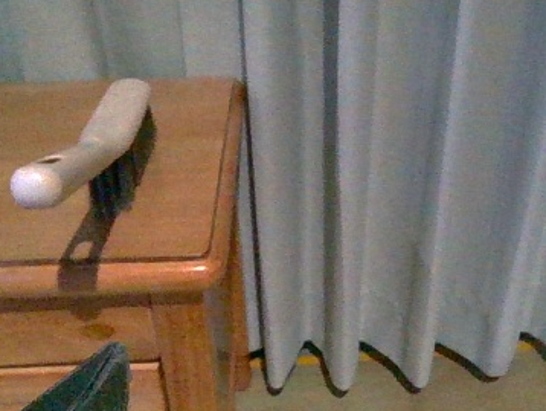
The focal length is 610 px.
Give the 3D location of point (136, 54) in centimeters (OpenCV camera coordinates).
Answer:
(-16.5, -18.4, 76.5)

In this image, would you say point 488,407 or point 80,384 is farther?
point 488,407

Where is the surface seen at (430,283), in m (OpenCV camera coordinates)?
(0.228, 0.112, 0.857)

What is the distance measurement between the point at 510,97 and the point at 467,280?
302mm

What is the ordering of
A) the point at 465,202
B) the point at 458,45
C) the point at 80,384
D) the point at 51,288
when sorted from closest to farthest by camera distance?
1. the point at 80,384
2. the point at 51,288
3. the point at 458,45
4. the point at 465,202

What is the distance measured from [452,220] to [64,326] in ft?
1.886

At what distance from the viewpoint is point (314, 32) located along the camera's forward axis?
2.427ft

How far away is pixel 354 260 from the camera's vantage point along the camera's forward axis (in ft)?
2.781

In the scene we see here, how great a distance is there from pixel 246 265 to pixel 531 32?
19.15 inches

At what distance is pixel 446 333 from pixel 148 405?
24.91 inches

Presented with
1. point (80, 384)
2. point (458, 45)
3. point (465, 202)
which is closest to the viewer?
point (80, 384)

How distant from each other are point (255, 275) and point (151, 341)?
44.5 centimetres

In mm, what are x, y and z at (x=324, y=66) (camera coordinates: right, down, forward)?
(65, -173, 762)

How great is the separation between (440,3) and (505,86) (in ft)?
0.466

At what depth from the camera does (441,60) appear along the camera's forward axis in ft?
2.391

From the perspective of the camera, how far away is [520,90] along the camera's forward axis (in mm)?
757

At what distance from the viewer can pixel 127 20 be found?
0.745 meters

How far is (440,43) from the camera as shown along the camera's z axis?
0.726 m

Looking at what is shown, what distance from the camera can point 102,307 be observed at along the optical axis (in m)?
0.441

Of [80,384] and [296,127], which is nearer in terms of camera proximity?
[80,384]

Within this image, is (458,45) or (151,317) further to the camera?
(458,45)

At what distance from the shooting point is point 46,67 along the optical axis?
2.506ft

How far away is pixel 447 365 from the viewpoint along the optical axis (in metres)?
1.035
